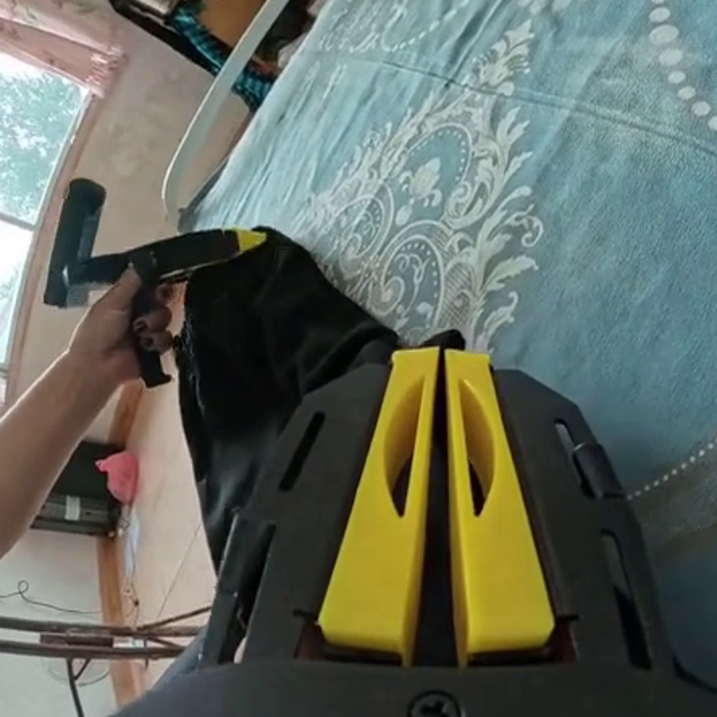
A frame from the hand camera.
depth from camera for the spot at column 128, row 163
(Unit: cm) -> From where the picture was taken, the spot at column 128, row 163 is about 294.7 cm away.
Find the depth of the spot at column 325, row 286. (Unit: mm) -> The depth of the spot at column 325, row 286 is 429 mm.
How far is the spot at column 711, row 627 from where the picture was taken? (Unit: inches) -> The spot at column 711, row 627 appears at a camera distance of 5.6 in.
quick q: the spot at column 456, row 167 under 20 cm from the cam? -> No.
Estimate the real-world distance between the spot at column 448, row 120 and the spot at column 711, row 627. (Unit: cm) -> The spot at column 448, row 120 and the spot at column 711, row 627 are 43.7 cm apart.
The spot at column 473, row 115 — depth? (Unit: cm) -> The z-distance from the camera to the spot at column 473, row 115 is 36.4 cm.
